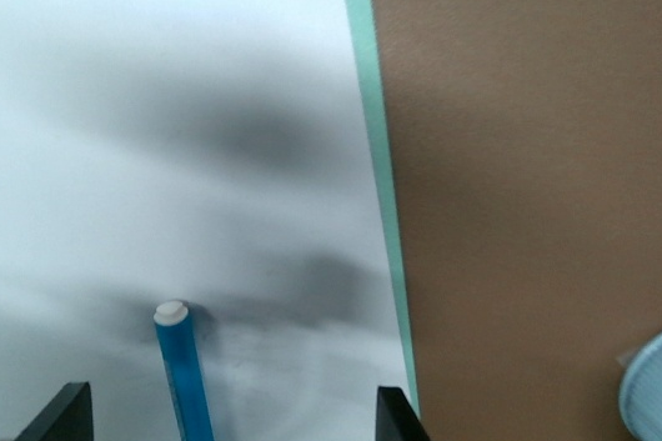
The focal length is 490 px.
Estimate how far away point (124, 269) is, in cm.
21.5
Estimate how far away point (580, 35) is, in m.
0.18
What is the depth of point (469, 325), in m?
0.22
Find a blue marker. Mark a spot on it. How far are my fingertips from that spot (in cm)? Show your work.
Where the fingertips would meet: pixel (238, 398), depth ~ 16.4 cm
Blue marker: pixel (187, 409), depth ~ 22.3 cm
Ahead = object depth - fingertip depth = 22.3 - 16.4 = 5.9 cm
Right of the fingertips ~ -2.7 cm
Down from the fingertips ~ 2.7 cm
Straight-line distance = sqrt(ahead**2 + right**2 + down**2) = sqrt(5.9**2 + (-2.7)**2 + 2.7**2) = 7.0 cm
